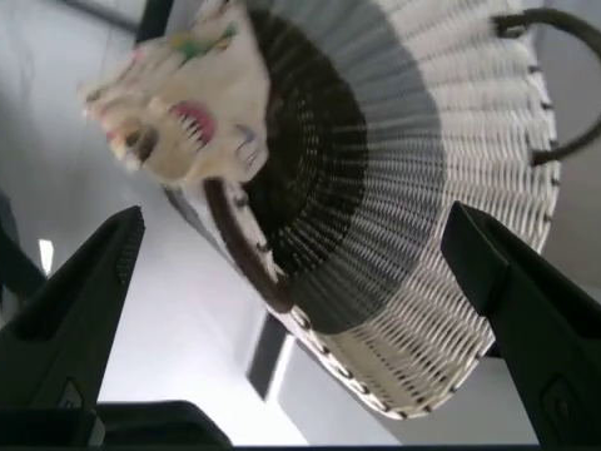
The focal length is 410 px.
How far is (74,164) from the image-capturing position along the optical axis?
24.07 inches

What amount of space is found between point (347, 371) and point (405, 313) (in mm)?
207

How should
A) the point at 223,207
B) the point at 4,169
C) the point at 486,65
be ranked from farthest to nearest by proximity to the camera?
the point at 4,169 → the point at 486,65 → the point at 223,207

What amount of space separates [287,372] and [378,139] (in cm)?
43.9

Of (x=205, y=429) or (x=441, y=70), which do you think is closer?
(x=205, y=429)

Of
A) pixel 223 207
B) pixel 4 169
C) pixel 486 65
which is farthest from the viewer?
pixel 4 169

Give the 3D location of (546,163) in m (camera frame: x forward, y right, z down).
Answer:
(0.415, 0.239, -0.061)

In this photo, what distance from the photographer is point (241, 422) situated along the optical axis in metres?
0.871

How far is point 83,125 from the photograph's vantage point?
1.981ft

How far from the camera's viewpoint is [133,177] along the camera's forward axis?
0.660 metres

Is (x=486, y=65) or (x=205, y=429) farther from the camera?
(x=486, y=65)

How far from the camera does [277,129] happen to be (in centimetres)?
75.6

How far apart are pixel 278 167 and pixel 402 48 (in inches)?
13.68

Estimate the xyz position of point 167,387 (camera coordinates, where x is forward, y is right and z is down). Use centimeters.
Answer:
(76.6, -25.9, 31.5)

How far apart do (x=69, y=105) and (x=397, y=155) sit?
50.1 centimetres

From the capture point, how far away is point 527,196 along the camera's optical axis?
17.42 inches

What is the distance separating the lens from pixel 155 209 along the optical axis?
0.686 metres

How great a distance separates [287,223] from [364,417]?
1.186ft

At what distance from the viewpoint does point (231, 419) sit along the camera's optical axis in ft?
2.805

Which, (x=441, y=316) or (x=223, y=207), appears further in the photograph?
(x=441, y=316)

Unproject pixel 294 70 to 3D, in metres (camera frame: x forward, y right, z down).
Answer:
(0.656, -0.010, -0.250)

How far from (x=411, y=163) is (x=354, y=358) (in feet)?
0.913

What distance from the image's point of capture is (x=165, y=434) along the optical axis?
0.712 feet
